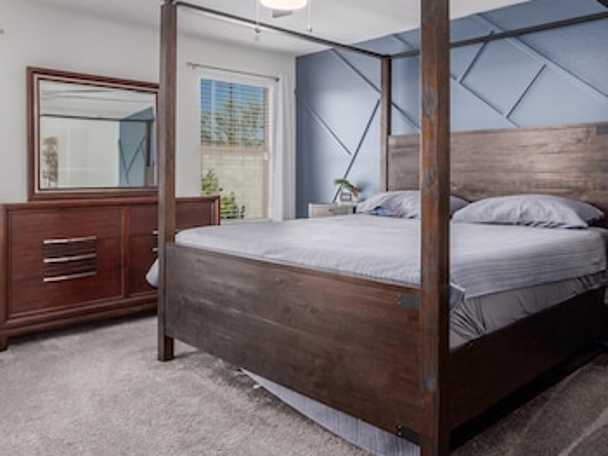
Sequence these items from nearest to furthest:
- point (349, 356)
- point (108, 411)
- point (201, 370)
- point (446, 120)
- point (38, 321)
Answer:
point (446, 120) → point (349, 356) → point (108, 411) → point (201, 370) → point (38, 321)

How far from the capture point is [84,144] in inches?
173

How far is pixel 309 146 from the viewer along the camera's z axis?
577cm

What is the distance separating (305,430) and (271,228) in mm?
1288

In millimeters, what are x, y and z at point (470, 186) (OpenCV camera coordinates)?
(1307, -332, 4188)

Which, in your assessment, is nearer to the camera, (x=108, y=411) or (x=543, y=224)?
(x=108, y=411)

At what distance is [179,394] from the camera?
9.37 feet

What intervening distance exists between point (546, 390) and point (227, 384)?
1.66m

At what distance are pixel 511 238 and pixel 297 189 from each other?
3345 millimetres

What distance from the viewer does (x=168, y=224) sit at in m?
3.27

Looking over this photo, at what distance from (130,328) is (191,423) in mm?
1738

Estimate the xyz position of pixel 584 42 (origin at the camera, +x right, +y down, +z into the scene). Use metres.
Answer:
(1.94, -1.28, 3.57)

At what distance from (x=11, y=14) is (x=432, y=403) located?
3.95 metres

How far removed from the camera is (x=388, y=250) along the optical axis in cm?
234

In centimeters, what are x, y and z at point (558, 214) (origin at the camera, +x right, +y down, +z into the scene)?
(158, -9, 330)

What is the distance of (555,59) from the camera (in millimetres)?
3716

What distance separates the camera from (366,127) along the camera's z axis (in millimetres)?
5143

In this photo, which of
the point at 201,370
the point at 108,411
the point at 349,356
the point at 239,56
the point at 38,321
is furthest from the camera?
the point at 239,56

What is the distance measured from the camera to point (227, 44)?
5.23 m

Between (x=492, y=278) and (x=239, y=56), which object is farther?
(x=239, y=56)

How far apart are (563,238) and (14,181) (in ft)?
12.4

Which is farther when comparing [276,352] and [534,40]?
[534,40]

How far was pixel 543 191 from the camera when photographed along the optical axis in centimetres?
378
